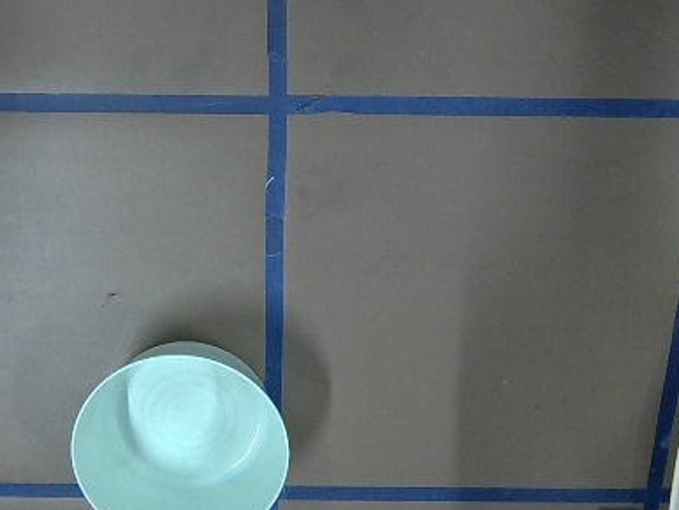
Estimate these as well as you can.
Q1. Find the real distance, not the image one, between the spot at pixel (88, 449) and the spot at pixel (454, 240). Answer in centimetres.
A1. Looks like 23.6 cm.

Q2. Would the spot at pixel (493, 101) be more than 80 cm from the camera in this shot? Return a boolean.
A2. false

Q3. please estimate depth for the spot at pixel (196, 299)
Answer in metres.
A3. It's roughly 0.461 m from the lens.

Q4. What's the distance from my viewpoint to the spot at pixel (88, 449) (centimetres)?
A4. Approximately 45.2 cm.

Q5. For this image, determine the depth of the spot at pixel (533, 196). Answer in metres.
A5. The spot at pixel (533, 196) sits about 0.455 m away.

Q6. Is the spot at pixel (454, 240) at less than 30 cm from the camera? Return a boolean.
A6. false

